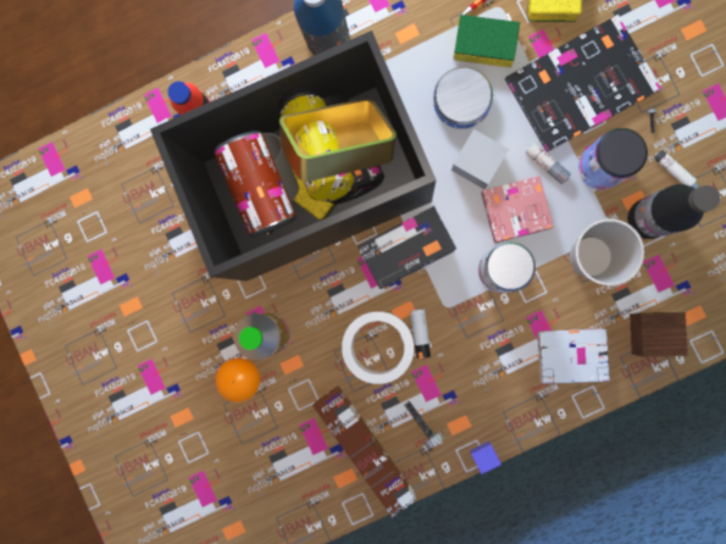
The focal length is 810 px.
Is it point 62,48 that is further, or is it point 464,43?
point 62,48

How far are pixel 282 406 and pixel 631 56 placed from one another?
716mm

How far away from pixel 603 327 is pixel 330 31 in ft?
1.864

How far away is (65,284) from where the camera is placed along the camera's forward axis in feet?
4.032

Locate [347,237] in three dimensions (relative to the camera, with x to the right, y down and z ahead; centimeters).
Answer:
(-2.3, -5.1, 118.9)

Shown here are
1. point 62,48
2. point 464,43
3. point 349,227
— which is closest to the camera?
point 349,227

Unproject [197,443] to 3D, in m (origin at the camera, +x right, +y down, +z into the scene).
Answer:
(-0.248, 0.256, 1.208)

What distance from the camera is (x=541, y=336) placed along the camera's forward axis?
1158mm

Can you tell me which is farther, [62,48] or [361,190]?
[62,48]

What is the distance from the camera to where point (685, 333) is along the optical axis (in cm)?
111.4

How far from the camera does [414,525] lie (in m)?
1.577

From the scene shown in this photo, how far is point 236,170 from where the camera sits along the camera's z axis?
1003mm

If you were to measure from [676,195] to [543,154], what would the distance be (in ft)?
0.716

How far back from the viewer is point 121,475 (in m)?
1.213

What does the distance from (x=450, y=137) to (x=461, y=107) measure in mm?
51

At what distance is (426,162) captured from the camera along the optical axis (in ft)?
3.221

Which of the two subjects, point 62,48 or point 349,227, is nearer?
point 349,227

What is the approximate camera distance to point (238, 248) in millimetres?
1206

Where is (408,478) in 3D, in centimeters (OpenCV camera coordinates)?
(6.6, 30.2, 118.7)

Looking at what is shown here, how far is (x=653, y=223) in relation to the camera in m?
1.075

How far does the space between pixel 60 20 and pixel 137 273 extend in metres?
1.001

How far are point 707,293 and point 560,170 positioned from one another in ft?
0.893

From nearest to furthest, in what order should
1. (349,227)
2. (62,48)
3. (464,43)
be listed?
(349,227) → (464,43) → (62,48)
